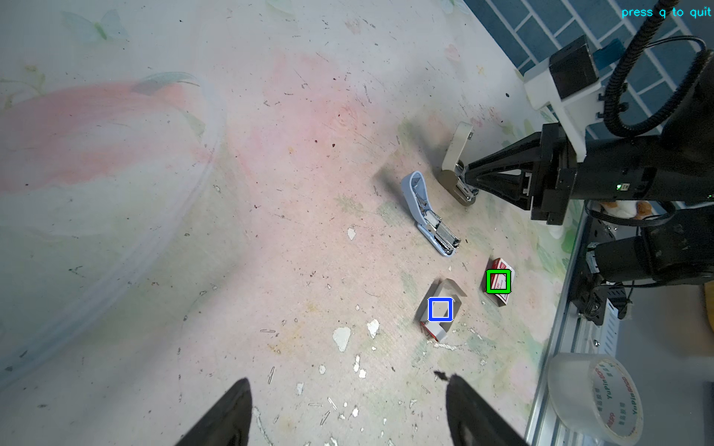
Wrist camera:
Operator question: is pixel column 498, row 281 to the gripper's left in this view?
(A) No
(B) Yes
(A)

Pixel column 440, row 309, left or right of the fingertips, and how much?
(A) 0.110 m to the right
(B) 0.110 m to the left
(A)

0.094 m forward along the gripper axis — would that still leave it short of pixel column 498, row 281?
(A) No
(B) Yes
(B)

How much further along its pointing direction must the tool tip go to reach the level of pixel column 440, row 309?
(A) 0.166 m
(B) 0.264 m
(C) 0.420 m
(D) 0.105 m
(A)

